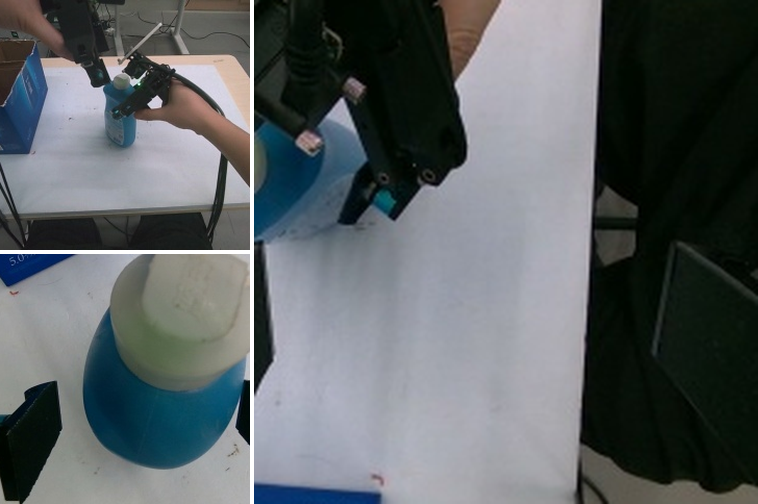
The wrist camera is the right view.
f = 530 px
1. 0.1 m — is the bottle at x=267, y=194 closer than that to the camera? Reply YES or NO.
NO
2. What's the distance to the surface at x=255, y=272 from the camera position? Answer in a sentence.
The estimated depth of the surface at x=255, y=272 from the camera is 0.092 m.
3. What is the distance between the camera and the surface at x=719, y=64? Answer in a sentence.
From the look of it, the surface at x=719, y=64 is 0.415 m from the camera.
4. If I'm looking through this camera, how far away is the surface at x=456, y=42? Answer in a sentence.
Along the camera's viewing axis, the surface at x=456, y=42 is 0.173 m out.
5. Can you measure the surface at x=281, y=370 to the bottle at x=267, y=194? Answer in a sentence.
The surface at x=281, y=370 and the bottle at x=267, y=194 are 0.218 m apart.
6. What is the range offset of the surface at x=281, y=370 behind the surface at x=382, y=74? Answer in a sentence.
The camera's distance to the surface at x=281, y=370 is greater than its distance to the surface at x=382, y=74 by 0.212 m.
